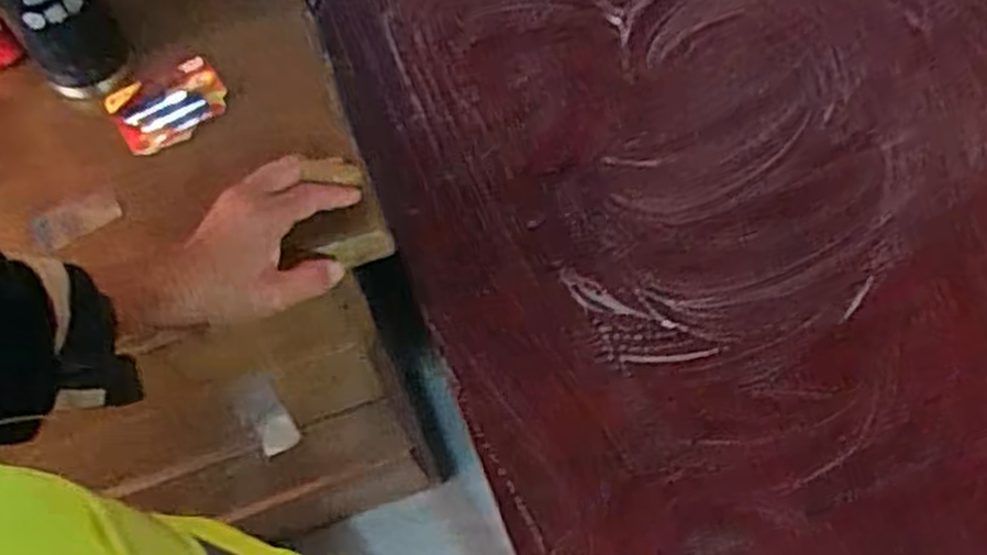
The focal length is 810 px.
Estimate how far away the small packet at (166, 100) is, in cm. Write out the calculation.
Opposite edges: (118, 132), (221, 77)
True size ≈ 8.7 cm
Size in pixels = √((221 − 118)² + (132 − 77)²) = 117 px
Depth = focal length × true size ÷ size in pixels = 810 × 8.7 ÷ 117 = 60.2 cm
